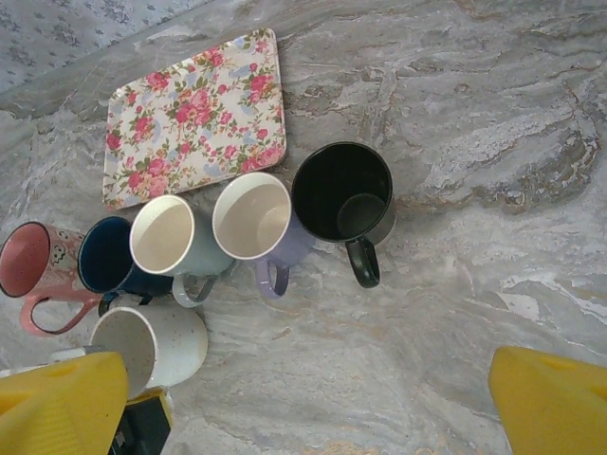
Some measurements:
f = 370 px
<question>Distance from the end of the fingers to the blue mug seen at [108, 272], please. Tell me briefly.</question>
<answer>Distance is 436 millimeters.</answer>
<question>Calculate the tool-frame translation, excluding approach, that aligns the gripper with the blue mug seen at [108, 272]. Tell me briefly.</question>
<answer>Shift 242 millimeters left and 172 millimeters down.</answer>
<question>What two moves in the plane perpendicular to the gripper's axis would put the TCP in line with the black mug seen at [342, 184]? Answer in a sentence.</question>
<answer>It's 39 millimeters right and 50 millimeters down in the gripper's frame.</answer>
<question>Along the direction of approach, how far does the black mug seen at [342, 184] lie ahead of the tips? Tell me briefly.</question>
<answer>The black mug seen at [342, 184] is 294 millimeters ahead.</answer>
